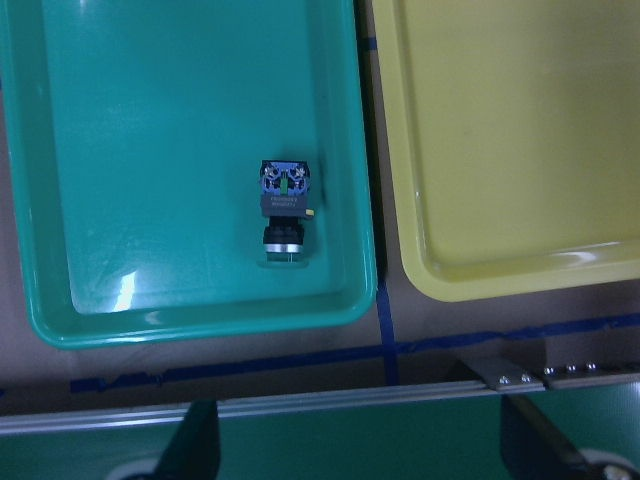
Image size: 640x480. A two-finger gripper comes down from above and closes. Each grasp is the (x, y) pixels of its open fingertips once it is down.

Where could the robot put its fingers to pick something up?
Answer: [[248, 214], [327, 213]]

